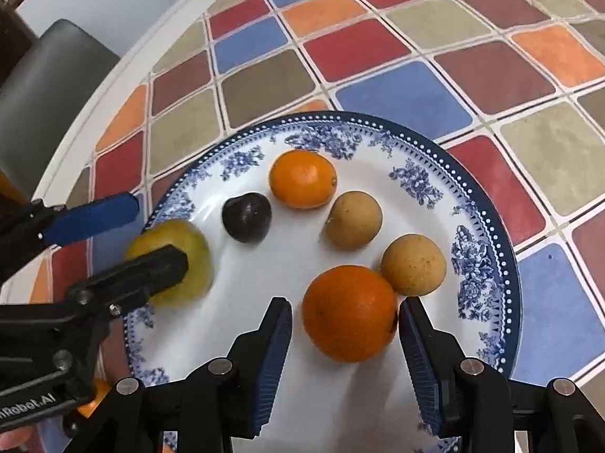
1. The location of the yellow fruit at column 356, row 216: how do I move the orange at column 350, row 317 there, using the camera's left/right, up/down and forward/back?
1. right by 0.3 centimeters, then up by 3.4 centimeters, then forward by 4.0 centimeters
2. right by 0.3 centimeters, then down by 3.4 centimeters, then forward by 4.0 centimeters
1
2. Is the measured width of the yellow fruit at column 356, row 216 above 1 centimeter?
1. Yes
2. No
1
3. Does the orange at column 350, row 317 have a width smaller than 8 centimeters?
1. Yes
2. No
1
